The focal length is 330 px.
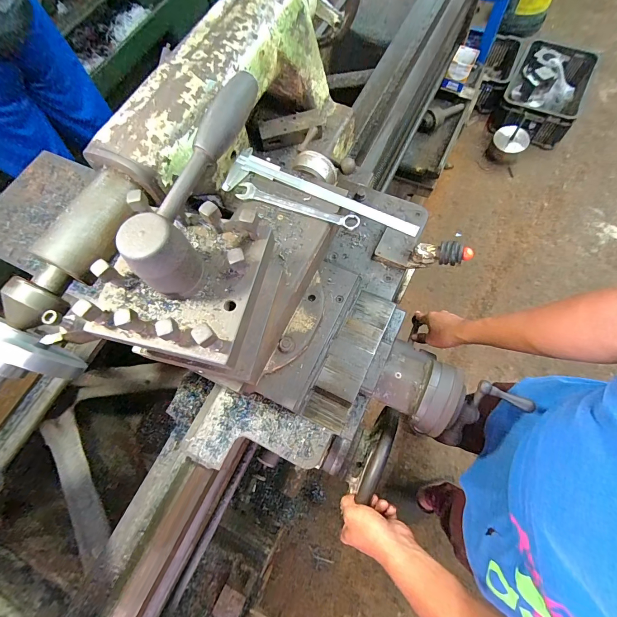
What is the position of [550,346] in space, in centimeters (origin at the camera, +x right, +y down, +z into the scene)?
(34.2, 5.3, 47.0)

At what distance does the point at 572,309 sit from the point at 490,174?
1.52 meters

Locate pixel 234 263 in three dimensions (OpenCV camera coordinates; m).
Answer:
(-0.063, -0.039, 0.285)

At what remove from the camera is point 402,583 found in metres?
0.41

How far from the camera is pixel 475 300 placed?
1.49 m

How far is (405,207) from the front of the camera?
1.979ft

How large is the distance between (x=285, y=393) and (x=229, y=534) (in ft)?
2.20

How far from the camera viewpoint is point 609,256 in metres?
1.50

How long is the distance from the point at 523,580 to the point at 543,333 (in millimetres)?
321

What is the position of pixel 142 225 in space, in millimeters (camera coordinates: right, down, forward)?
(-126, -62, 250)

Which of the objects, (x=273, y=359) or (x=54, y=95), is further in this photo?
(x=54, y=95)

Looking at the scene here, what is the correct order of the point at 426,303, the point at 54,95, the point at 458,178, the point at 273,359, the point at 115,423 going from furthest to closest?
1. the point at 458,178
2. the point at 426,303
3. the point at 54,95
4. the point at 115,423
5. the point at 273,359

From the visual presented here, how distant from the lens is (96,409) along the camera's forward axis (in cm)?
76.8

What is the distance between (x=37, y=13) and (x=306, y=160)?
1073 mm

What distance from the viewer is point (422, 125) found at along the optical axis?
46.98 inches

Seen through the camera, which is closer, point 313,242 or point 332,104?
point 313,242

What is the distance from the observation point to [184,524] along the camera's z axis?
1.602 ft

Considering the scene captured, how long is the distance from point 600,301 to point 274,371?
425 mm

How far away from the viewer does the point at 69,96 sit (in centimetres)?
115.5

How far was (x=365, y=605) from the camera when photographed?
114.2 centimetres

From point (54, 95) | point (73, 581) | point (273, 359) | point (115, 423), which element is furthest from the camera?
point (54, 95)

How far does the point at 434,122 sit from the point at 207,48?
101.3 cm
